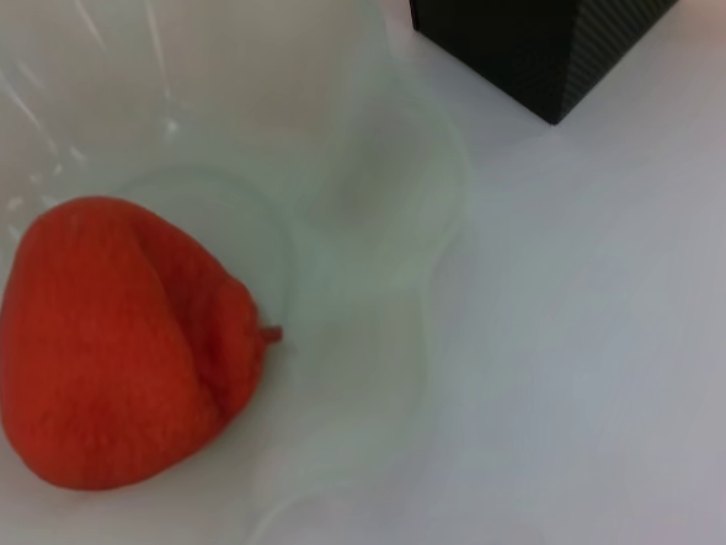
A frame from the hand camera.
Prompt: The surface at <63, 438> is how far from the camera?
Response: The depth is 20.2 cm.

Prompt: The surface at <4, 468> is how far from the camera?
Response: The depth is 23.9 cm.

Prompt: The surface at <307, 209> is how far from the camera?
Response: The depth is 27.5 cm.

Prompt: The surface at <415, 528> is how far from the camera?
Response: The depth is 23.7 cm.

